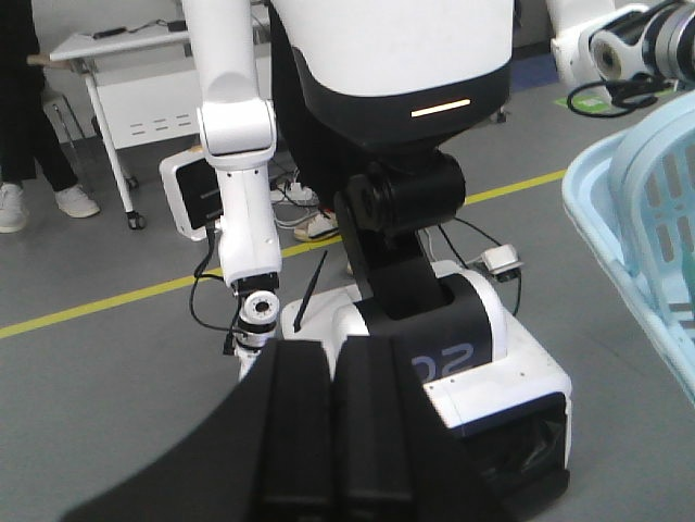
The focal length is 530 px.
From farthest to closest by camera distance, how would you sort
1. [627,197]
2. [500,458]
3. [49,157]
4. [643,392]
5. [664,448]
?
[49,157]
[643,392]
[664,448]
[500,458]
[627,197]

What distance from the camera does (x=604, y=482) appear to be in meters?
1.087

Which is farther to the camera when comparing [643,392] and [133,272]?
[133,272]

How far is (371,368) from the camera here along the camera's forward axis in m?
0.105

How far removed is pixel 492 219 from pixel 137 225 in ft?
4.905

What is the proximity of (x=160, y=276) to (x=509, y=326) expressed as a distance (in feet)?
4.544

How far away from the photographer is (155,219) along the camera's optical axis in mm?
2444

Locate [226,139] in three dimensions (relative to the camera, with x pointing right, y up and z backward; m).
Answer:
(-0.138, 0.125, -0.687)

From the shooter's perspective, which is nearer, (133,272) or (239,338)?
(239,338)

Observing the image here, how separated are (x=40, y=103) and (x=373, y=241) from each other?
2.107 metres

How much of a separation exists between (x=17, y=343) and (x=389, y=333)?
143.4 cm

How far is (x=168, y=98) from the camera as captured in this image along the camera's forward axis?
2243 mm

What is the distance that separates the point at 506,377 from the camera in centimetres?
94.4

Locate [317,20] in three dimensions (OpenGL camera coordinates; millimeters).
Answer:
(-18, 252, -622)

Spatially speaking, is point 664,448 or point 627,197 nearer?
point 627,197

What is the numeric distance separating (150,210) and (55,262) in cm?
48.1

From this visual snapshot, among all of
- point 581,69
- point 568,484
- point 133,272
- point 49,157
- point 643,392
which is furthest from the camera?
point 49,157

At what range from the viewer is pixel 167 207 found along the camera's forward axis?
99.83 inches

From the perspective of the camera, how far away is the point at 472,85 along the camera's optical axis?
65.1cm

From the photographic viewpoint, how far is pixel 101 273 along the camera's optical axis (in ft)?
6.837

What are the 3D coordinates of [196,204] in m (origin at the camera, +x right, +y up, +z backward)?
(-0.558, 0.131, -2.169)

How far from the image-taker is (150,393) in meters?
1.478

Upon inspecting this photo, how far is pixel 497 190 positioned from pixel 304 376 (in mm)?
2235
